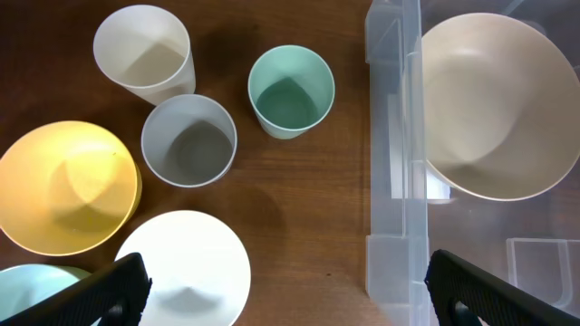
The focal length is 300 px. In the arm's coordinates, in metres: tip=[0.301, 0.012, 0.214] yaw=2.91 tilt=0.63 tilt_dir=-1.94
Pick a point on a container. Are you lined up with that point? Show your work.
Container: pixel (517, 236)
Spot straight below the gripper: (268, 230)
Error right in the image ≈ 0.295 m
Error up in the image ≈ -0.008 m
Image right, in the arm's axes = (cos(yaw), sin(yaw)) = (cos(2.91), sin(2.91)) = (-0.973, 0.230)
Image up, in the arm's axes = (-sin(yaw), cos(yaw)) = (-0.230, -0.973)
Move = error right · image right + error up · image up = 0.295 · (-0.973, 0.230) + (-0.008) · (-0.230, -0.973) = (-0.285, 0.076) m
New position = tip + move = (0.301, 0.012) + (-0.285, 0.076) = (0.016, 0.088) m
Length of the move = √((-0.285)² + 0.076²) = 0.295 m
Lined up (within 0.02 m)? 0.295 ≥ 0.02, so no
